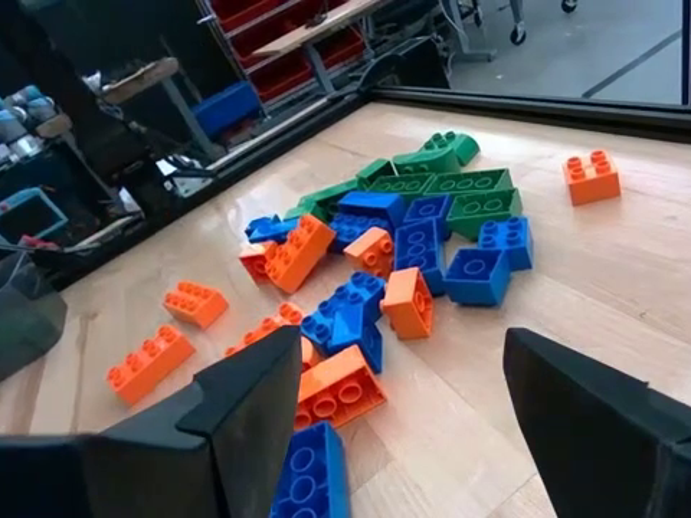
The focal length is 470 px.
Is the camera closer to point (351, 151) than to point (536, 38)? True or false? true
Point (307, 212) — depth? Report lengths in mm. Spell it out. four hundred thirty-six millimetres
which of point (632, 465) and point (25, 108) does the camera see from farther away point (25, 108)
